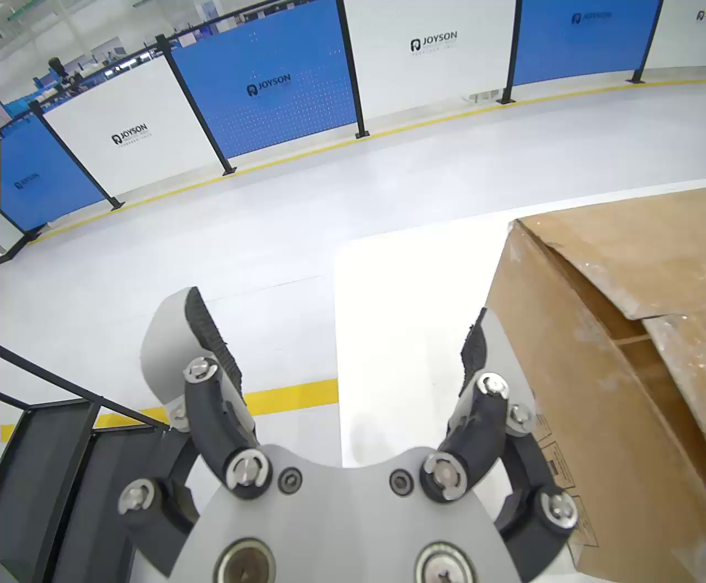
the surface at (571,32) camera range = 200 centimeters.
the surface at (305,408) vs the surface at (274,106) farther = The surface at (274,106).
the surface at (158,157) depth (from camera) = 252 centimeters.
the surface at (478,424) range from camera = 7 centimeters.
Distance (the surface at (524,433), the surface at (158,157)) = 340 centimeters.
front-most of the surface at (557,43), the surface at (524,433) = The surface at (524,433).
the surface at (557,43) distance from the surface at (274,106) = 257 centimeters.
